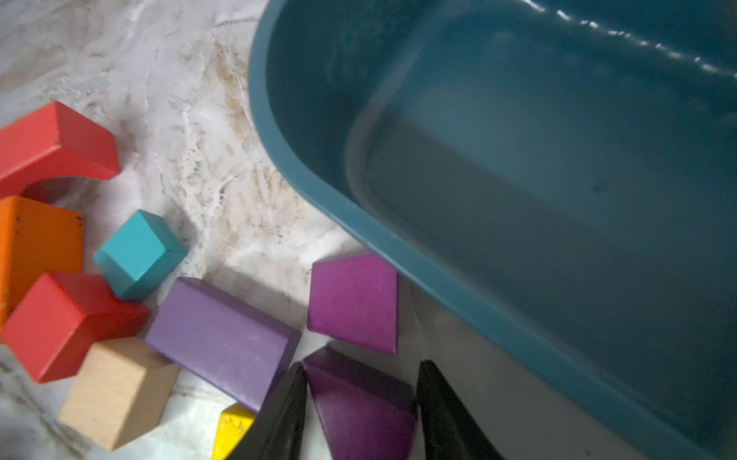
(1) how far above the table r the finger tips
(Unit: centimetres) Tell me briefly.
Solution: The drop is 1.7cm.
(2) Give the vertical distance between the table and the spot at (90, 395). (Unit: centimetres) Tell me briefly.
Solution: Its height is 1.9cm.
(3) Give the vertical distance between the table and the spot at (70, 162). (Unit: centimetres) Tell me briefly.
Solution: It's 2.0cm up.
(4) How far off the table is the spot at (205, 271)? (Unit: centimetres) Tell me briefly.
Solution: It's 0.0cm up.
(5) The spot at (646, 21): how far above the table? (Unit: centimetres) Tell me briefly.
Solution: It's 1.6cm up.
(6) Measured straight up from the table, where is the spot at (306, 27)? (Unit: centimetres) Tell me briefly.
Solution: Its height is 5.9cm.
